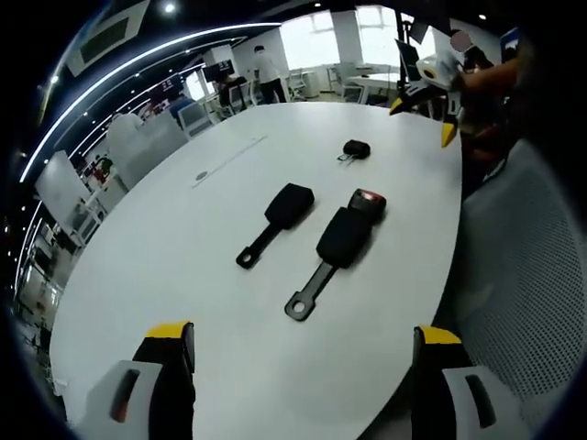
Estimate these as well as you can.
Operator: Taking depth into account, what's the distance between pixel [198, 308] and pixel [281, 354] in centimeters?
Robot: 13.6
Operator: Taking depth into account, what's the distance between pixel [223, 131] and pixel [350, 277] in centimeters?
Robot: 83.8
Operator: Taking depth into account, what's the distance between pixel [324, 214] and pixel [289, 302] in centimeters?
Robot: 14.4
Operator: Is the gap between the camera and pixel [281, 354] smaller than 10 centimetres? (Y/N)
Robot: N.
